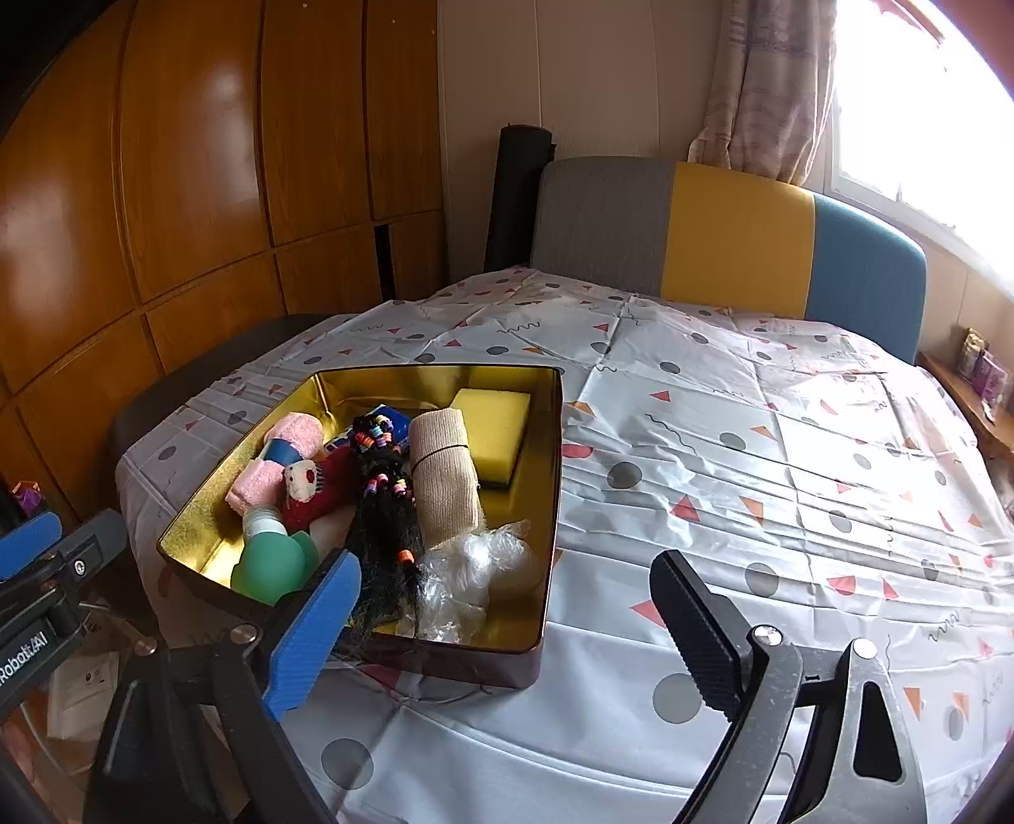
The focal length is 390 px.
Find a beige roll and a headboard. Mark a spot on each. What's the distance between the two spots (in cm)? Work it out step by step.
Beige roll: pixel (445, 482), depth ≈ 24.6 cm
Headboard: pixel (688, 232), depth ≈ 77.7 cm
Offset in the image plane ≈ 72.6 cm
Depth offset = 77.7 − 24.6 = 53.1 cm
Straight-line distance = √(offset in the image plane² + depth offset²) = √(72.6² + 53.1²) = 89.9 cm
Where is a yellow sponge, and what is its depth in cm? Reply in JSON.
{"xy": [494, 416], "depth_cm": 33.1}
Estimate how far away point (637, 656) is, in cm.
19.1
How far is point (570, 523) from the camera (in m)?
0.280
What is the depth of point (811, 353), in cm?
55.1
